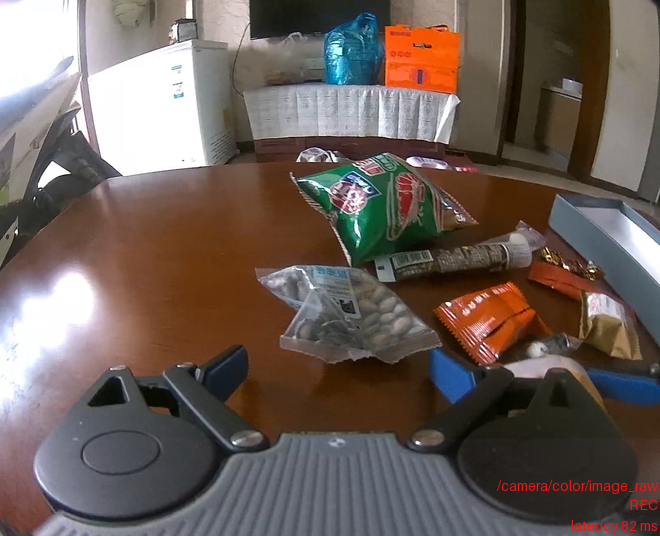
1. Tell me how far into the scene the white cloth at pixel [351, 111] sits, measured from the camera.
around 1.72 metres
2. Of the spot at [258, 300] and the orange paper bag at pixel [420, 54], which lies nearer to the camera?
the spot at [258, 300]
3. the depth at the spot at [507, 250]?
around 0.23 metres
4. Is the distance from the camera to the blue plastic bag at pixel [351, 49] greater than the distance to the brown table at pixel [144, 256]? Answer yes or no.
yes
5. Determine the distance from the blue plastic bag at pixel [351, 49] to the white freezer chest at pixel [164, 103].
around 1.18 metres
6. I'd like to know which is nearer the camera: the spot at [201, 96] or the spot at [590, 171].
the spot at [201, 96]
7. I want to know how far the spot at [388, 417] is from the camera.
around 0.15 metres
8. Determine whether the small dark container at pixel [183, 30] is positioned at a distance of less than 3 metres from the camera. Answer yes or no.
yes
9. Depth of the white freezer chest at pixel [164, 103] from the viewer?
around 1.45 metres
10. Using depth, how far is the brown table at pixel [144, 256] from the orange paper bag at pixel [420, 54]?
around 1.87 metres
